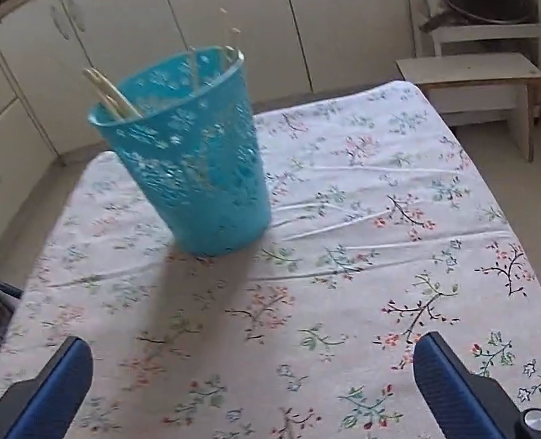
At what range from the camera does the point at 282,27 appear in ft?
3.828

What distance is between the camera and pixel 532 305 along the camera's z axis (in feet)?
0.786

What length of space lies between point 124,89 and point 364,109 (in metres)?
0.295

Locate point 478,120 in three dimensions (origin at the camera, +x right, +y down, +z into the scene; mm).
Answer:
(634, -304, 1067)

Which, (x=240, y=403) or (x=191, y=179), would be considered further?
(x=191, y=179)

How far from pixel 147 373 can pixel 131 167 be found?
166 mm

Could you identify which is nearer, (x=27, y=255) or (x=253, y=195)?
(x=253, y=195)

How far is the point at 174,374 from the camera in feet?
0.934

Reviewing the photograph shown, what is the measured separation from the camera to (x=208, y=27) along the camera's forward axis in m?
1.180

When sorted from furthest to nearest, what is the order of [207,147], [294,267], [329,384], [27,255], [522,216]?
[27,255], [522,216], [294,267], [207,147], [329,384]

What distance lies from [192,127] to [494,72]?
889 millimetres

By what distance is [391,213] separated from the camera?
1.154 ft

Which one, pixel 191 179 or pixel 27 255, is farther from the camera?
pixel 27 255

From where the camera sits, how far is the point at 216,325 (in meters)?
0.312

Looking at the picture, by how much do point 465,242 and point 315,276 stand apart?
13.0 centimetres

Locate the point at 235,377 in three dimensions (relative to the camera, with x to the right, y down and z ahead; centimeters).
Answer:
(-2.5, 11.5, 27.2)

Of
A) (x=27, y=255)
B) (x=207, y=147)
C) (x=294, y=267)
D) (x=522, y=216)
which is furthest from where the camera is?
(x=27, y=255)

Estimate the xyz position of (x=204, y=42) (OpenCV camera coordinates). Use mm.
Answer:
(-216, -591, 1217)

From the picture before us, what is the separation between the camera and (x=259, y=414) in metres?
0.245

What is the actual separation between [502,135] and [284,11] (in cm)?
77.2

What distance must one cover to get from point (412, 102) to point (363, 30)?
2.723 feet

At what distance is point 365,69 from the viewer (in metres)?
1.251

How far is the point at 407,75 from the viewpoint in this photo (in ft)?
2.954
